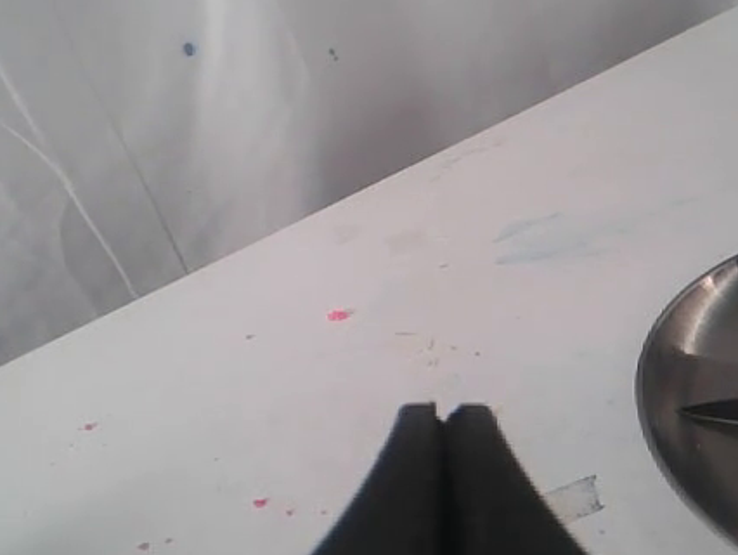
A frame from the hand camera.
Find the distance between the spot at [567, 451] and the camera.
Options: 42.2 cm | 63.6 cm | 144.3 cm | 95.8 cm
42.2 cm
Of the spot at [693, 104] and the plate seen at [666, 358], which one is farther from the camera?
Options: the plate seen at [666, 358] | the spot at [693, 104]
the spot at [693, 104]
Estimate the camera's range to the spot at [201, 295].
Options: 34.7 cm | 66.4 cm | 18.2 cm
66.4 cm
